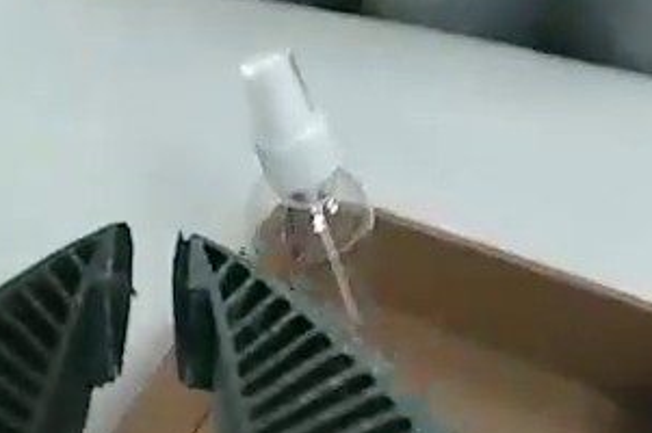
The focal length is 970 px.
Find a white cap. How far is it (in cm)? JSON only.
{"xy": [295, 143], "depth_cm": 28.8}
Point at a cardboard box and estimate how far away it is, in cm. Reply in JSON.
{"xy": [598, 397], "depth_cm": 35.5}
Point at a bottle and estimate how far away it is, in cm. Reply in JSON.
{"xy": [308, 208], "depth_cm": 30.0}
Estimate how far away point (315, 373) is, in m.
0.104
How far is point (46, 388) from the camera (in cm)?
10.3
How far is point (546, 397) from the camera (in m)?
0.359
